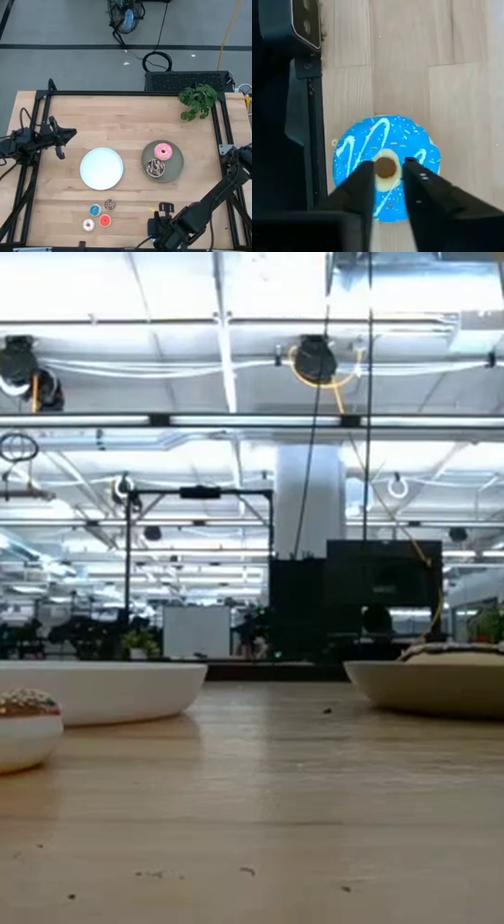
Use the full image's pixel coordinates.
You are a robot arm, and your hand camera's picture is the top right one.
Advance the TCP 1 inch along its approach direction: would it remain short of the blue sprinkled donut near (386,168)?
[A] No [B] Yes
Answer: B
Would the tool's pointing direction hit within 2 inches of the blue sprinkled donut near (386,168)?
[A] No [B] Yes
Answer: B
